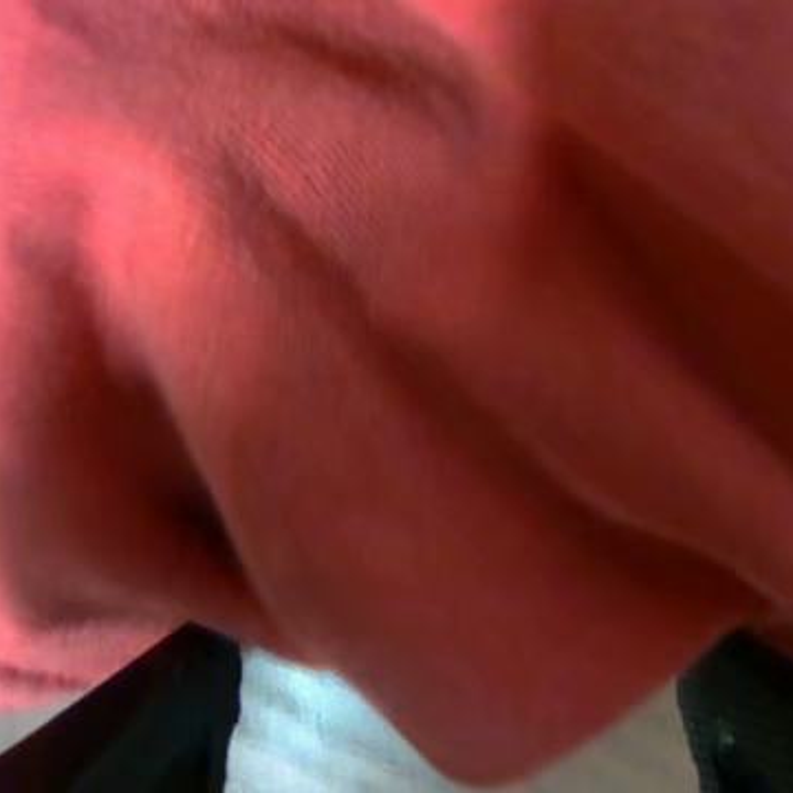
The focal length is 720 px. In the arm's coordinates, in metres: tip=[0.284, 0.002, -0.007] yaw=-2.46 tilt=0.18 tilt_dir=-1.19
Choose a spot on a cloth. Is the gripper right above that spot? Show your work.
Cloth: pixel (609, 309)
Going straight down, the gripper lands at: (452, 649)
Error right in the image ~ 0.018 m
Error up in the image ~ 0.046 m
Image right, in the arm's axes = (cos(yaw), sin(yaw)) = (cos(-2.46), sin(-2.46)) = (-0.777, -0.630)
Image up, in the arm's axes = (-sin(yaw), cos(yaw)) = (0.630, -0.777)
Move = error right * image right + error up * image up = 0.018 * (-0.777, -0.630) + 0.046 * (0.630, -0.777) = (0.015, -0.047) m
Goal = tip + move = (0.284, 0.002) + (0.015, -0.047) = (0.299, -0.045) m
Length of the move = sqrt(0.015**2 + (-0.047)**2) = 0.049 m
Lined up (within 0.02 m)? 0.049 >= 0.02, so no
